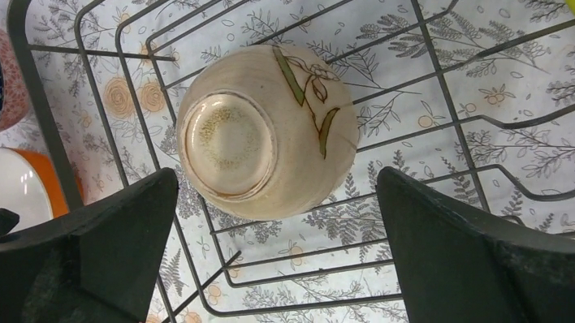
* **true width of the beige bowl @ <266, 118>:** 10.2 cm.
* **depth to the beige bowl @ <266, 118>:** 17.1 cm.
